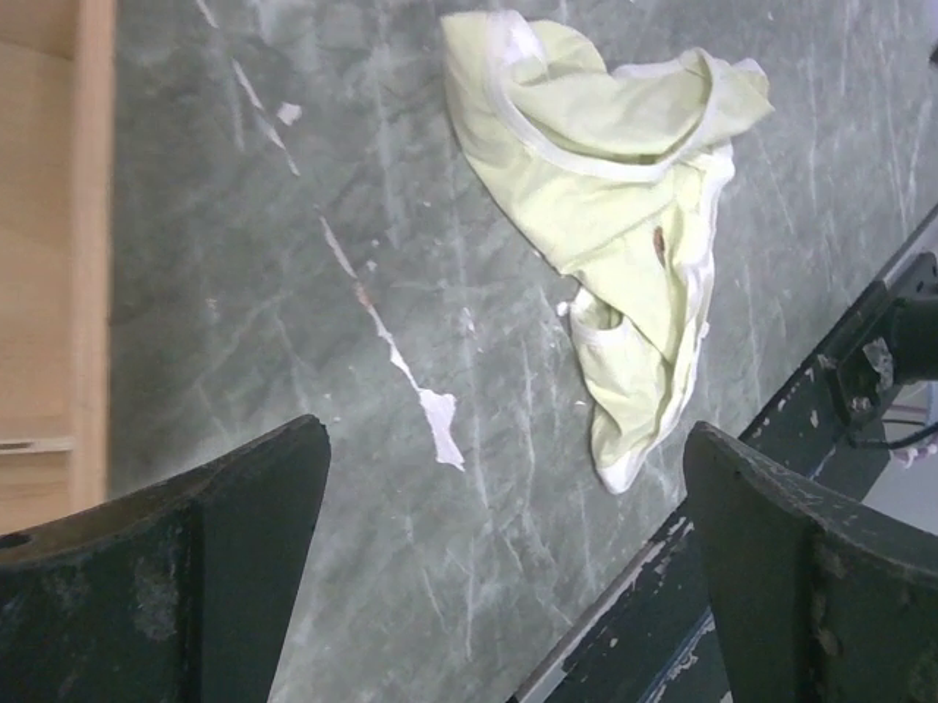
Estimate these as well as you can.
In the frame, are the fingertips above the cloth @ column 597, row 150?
No.
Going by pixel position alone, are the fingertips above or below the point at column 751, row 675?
In the photo, the fingertips are above the point at column 751, row 675.
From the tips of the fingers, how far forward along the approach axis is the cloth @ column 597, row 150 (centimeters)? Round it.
I'd say 17 cm.
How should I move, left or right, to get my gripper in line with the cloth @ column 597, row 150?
Right for the cloth @ column 597, row 150.
